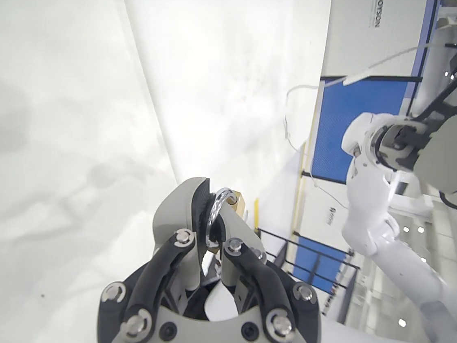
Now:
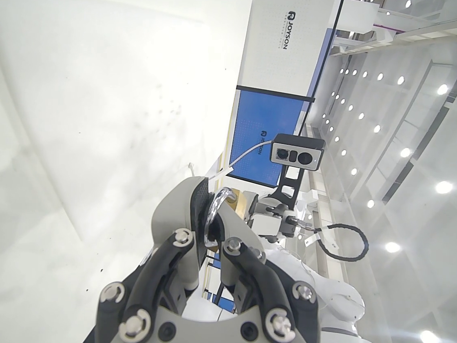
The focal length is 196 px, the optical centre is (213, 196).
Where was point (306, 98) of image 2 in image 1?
[410, 78]
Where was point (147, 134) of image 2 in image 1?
[235, 100]
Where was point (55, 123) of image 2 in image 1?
[164, 74]
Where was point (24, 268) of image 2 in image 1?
[136, 203]
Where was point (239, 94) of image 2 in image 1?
[323, 86]
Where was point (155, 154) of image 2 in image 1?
[242, 123]
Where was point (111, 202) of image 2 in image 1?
[203, 163]
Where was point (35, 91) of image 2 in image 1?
[151, 43]
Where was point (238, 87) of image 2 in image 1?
[322, 78]
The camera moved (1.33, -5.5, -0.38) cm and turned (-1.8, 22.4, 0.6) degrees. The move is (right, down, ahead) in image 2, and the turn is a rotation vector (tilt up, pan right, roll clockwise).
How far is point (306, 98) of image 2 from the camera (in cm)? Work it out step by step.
In image 1: (410, 78)
Lens distortion: too large to triangulate
Depth ≈ 258.3 cm
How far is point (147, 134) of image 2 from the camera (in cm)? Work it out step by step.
In image 1: (235, 100)
Lens distortion: small
Without the rotation = (235, 100) rotated by (1.8, -22.4, -0.6) degrees = (155, 89)
Parallax in y = 89 − 134 = -45 px
Pixels from centre = 89 − 196 = -107 px
Depth = (focal length × move down − pixels from centre × move ahead) / parallax = (196 × (-5.5) − (-107) × (-0.38)) / (-45) = (-1078 − 40.66) / (-45) = -1118.66 / (-45) = 24.9 cm
